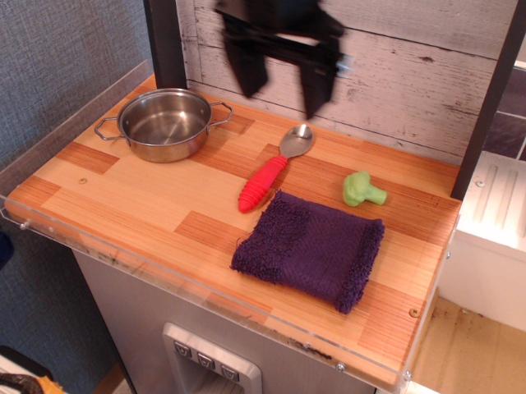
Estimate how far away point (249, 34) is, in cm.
33.8
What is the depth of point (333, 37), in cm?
28.2
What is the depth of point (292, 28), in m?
0.297
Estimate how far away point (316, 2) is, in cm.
31.0
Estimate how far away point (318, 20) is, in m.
0.296
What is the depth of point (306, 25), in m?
0.296
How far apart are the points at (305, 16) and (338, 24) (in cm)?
2.4
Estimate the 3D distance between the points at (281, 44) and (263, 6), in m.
0.034
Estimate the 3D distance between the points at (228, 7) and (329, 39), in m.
0.084
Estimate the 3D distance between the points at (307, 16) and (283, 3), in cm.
2.1
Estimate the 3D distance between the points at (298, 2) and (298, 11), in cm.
0.5
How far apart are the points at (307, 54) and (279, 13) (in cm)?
3.1
